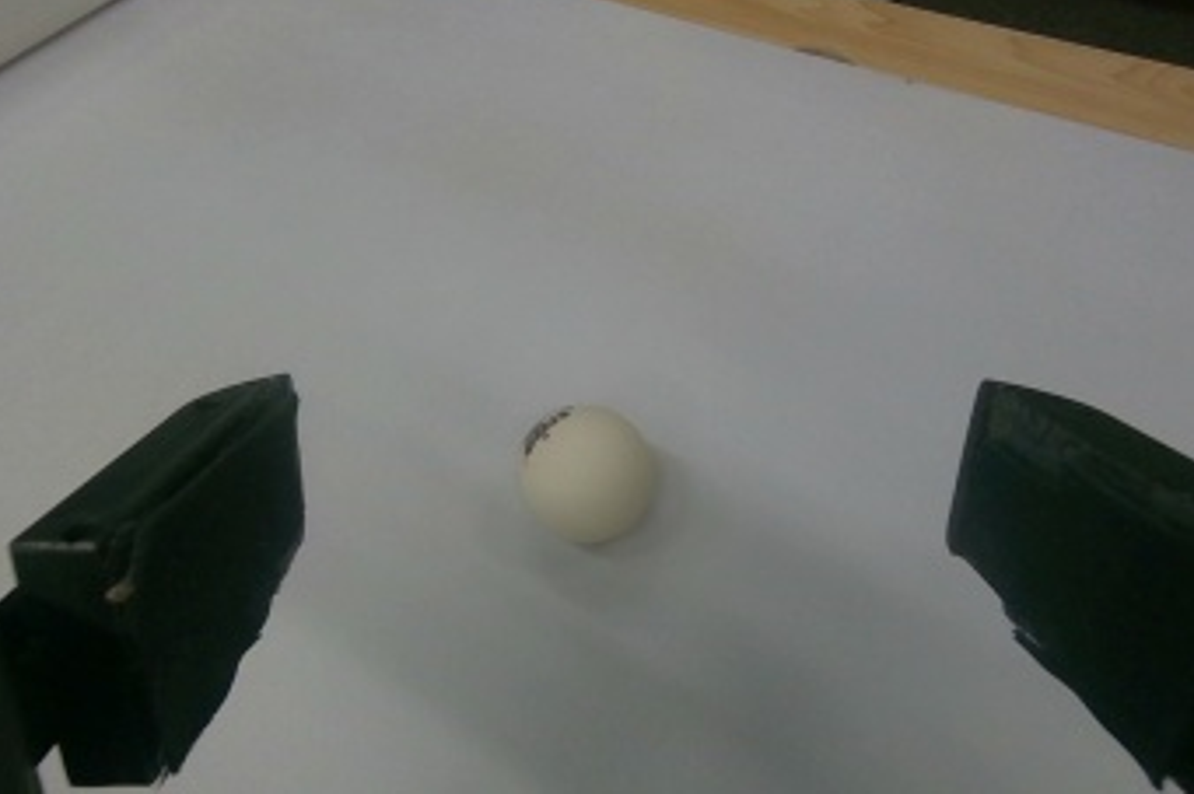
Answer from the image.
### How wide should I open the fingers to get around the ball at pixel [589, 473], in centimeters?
Approximately 3.9 cm.

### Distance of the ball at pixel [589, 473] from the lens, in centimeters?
Approximately 20.8 cm.

